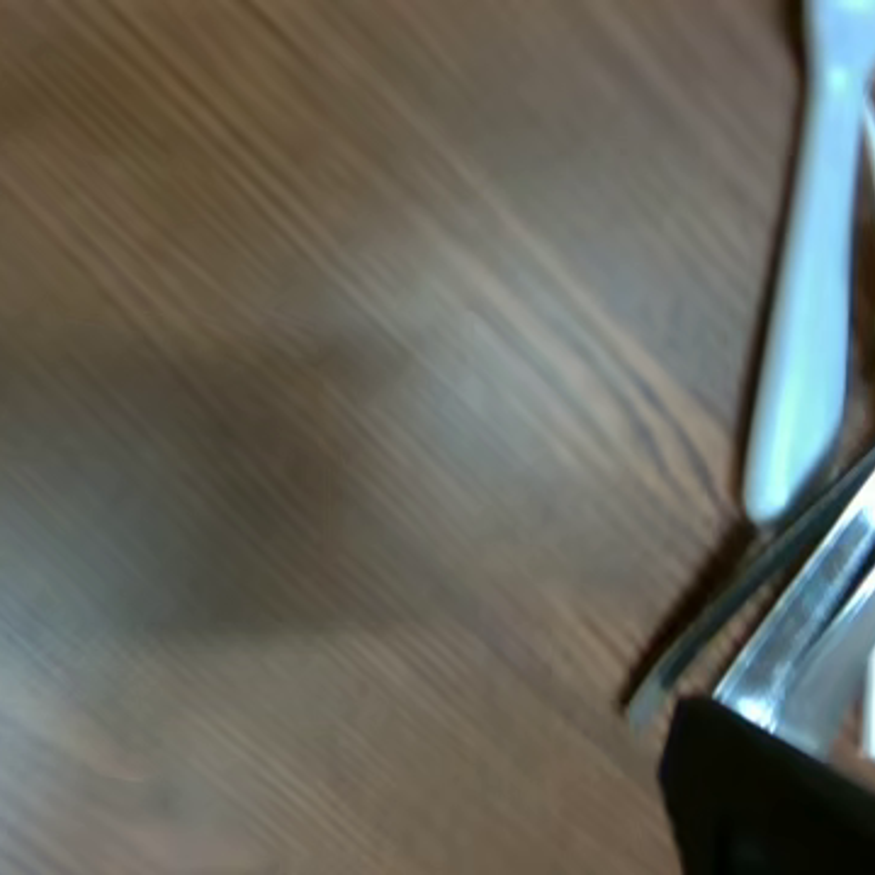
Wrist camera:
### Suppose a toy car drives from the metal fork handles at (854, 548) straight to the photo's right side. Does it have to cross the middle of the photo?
no

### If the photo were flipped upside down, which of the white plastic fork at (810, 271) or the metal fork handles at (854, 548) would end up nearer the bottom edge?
the white plastic fork

